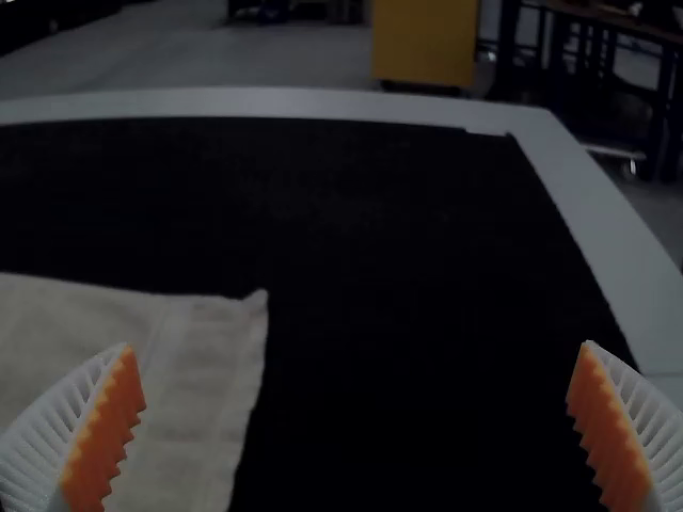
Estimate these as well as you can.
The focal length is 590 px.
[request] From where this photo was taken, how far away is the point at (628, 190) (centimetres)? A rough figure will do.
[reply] 303
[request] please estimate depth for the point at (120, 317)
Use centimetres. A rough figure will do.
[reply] 43
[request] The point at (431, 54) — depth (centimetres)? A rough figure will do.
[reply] 398
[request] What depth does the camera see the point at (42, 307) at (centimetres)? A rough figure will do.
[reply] 43
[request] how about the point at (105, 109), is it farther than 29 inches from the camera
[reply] Yes.
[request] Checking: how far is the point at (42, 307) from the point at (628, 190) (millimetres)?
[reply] 3246
